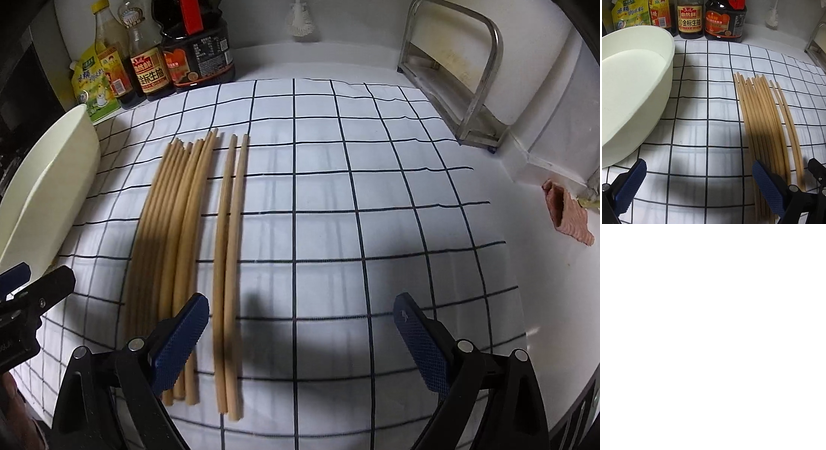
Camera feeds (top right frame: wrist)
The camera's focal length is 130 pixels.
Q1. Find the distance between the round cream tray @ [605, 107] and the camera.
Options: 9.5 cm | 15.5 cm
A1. 15.5 cm

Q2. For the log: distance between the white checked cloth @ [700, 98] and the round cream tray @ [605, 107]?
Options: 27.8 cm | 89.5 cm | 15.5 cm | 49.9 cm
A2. 15.5 cm

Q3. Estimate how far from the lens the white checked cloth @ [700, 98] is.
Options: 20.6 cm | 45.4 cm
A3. 20.6 cm

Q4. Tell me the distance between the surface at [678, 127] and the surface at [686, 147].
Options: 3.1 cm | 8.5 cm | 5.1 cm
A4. 3.1 cm

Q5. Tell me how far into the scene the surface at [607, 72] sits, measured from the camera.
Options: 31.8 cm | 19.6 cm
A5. 19.6 cm

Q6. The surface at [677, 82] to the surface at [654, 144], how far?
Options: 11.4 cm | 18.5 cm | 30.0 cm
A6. 11.4 cm

